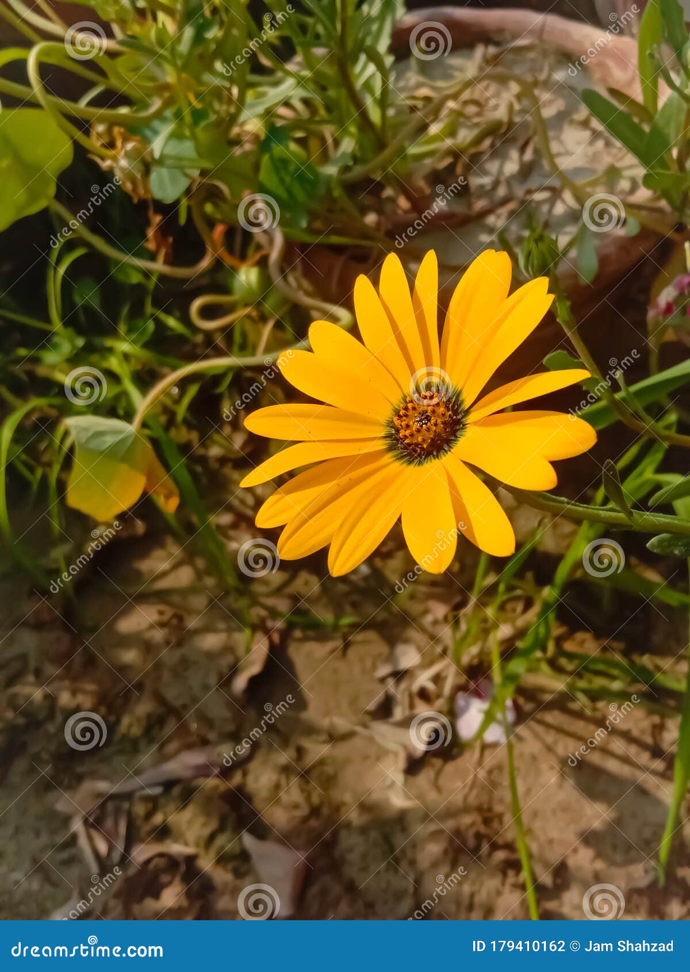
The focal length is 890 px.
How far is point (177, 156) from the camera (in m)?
0.196
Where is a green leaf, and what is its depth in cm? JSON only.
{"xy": [112, 467], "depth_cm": 19.8}
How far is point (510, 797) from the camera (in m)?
0.208
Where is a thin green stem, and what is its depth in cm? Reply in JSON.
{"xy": [513, 779], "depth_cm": 19.5}
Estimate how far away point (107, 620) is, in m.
0.231
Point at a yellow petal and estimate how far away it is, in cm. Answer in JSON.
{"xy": [307, 457], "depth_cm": 15.6}
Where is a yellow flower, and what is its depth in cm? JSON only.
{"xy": [413, 419], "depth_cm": 16.5}
